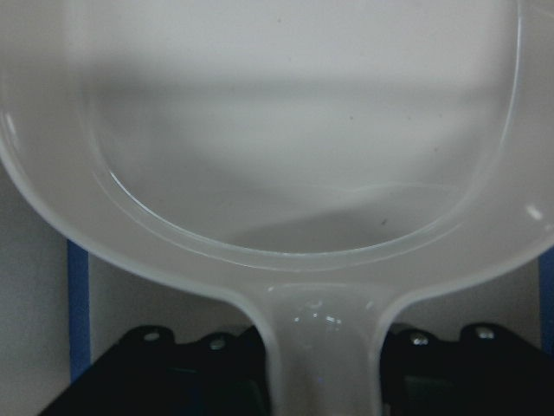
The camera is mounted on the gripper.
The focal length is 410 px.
(1) Distance of point (467, 263) from the lens?
A) 32 mm B) 70 mm C) 15 mm D) 152 mm
Solution: D
(2) What's the distance to point (324, 133) from the camera position?
A) 132 mm B) 188 mm C) 269 mm
Solution: B
(3) Estimate the distance between the camera and point (179, 73).
A) 98 mm B) 347 mm C) 184 mm
Solution: C
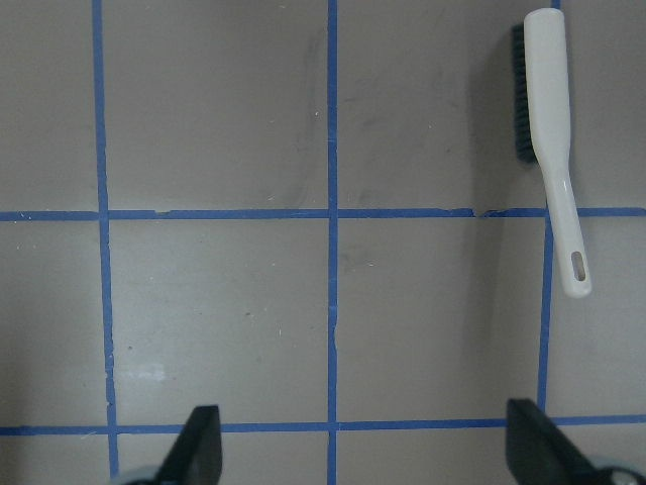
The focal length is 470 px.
(4) Distance of point (367, 401) from the lens?
A) 526 mm B) 283 mm
Solution: A
(5) What's the distance to point (529, 211) from the camera position?
A) 134 mm B) 262 mm C) 68 mm D) 512 mm
Solution: D
(6) Estimate the distance between the camera and point (132, 294).
A) 507 mm B) 881 mm
Solution: A
